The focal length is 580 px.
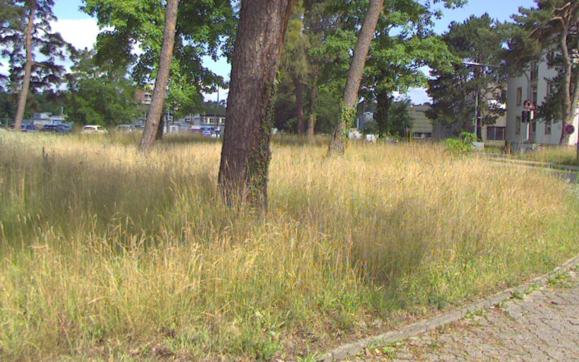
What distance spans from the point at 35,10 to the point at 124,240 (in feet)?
129

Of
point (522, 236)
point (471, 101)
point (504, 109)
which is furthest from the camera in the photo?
point (504, 109)

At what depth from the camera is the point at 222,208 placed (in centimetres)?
632

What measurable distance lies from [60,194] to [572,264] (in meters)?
5.67

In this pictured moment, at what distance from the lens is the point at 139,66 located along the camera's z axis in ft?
101

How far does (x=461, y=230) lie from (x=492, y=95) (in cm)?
7370

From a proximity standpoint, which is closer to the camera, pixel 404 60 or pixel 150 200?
pixel 150 200

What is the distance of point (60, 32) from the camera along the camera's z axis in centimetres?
4036

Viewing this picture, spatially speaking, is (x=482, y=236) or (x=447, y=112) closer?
(x=482, y=236)

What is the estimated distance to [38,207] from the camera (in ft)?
19.5

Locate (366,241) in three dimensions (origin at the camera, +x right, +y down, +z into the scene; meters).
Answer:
(0.61, 0.46, 4.72)

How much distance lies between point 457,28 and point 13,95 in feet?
181

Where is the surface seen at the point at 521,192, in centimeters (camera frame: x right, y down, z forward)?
(333, 15, 869)

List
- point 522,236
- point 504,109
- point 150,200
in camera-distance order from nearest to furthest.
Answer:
1. point 150,200
2. point 522,236
3. point 504,109

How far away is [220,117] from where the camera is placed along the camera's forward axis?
6647 millimetres

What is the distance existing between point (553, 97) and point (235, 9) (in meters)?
39.8

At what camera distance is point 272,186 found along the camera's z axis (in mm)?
7842

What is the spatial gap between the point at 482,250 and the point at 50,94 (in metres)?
43.6

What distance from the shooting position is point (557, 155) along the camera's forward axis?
116 ft

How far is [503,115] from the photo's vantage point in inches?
3104

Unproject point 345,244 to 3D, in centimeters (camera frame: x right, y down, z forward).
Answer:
(51, 56, 550)

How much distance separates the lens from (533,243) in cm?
686

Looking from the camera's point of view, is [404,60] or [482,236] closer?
[482,236]
